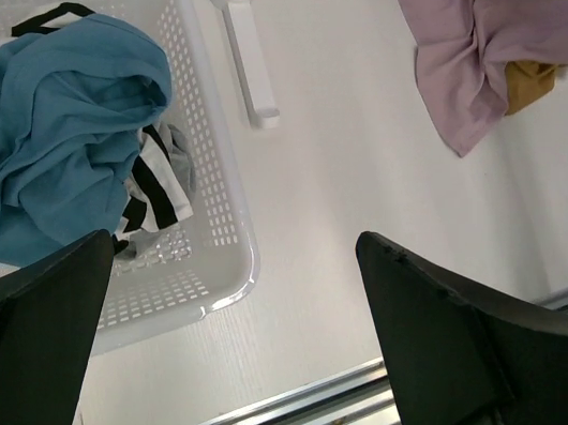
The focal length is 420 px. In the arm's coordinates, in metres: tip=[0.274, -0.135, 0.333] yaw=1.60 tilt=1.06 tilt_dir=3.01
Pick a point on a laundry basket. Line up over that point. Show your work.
Laundry basket: at (209, 236)
Where the gripper would land: (160, 249)
Gap right in the picture ≈ 0.045 m
Gap up in the picture ≈ 0.014 m
Picture right, in the arm's axes = (cos(yaw), sin(yaw)) = (cos(1.60), sin(1.60)) = (-0.029, 1.000)
Picture up, in the arm's axes = (-sin(yaw), cos(yaw)) = (-1.000, -0.029)
Move = gap right * picture right + gap up * picture up = 0.045 * (-0.029, 1.000) + 0.014 * (-1.000, -0.029) = (-0.015, 0.045) m
Target = tip + move = (0.274, -0.135) + (-0.015, 0.045) = (0.259, -0.090) m
Length of the move = sqrt((-0.015)^2 + 0.045^2) = 0.047 m
Already lined up (within 0.02 m)? 0.047 >= 0.02, so no
